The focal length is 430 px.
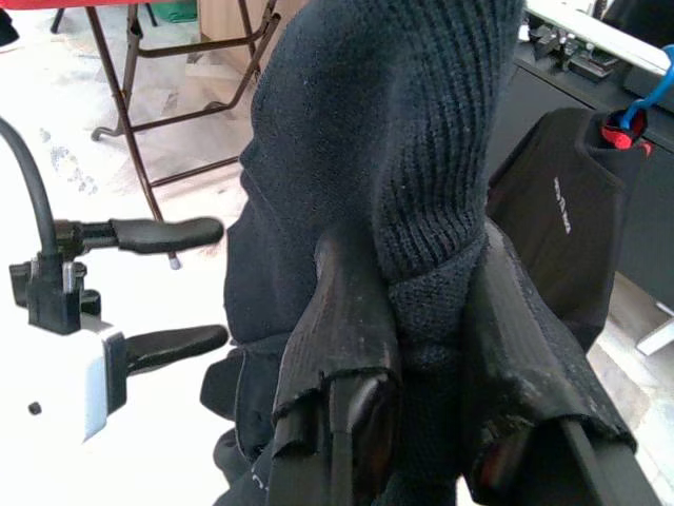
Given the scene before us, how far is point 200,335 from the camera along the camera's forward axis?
0.229 metres

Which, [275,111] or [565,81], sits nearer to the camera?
[275,111]

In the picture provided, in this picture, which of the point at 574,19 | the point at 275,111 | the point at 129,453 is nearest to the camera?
the point at 275,111

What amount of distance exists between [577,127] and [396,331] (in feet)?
1.837

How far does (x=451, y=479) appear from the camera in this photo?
0.218ft

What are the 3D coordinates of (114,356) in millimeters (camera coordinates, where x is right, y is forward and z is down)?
(-86, 164, 42)

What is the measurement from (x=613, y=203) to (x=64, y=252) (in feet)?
1.576

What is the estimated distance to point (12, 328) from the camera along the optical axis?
159 mm

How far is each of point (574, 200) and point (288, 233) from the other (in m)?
0.476

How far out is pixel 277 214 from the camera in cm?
12.2

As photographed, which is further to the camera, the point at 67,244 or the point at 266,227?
the point at 67,244

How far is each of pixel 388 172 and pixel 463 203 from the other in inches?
0.48

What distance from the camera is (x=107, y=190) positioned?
1158mm

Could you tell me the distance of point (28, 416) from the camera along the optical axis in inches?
6.18

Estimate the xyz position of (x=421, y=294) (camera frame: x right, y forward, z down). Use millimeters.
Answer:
(12, 63, 7)

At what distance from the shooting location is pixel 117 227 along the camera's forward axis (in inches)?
8.05

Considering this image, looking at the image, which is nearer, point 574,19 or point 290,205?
point 290,205

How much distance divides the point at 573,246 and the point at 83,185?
1.183 meters

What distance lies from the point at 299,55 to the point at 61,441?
0.531ft

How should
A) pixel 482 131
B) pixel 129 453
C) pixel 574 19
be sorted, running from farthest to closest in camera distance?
pixel 129 453 → pixel 574 19 → pixel 482 131

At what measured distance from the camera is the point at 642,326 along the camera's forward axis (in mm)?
1214

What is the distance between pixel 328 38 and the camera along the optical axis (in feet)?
0.254

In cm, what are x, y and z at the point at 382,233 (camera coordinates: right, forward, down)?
(0.7, 6.6, -0.2)
